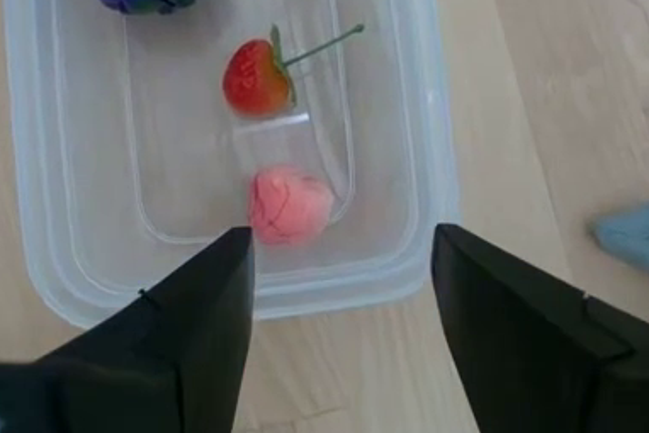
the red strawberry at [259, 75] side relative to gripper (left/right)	left
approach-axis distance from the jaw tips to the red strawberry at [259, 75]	9.0 cm
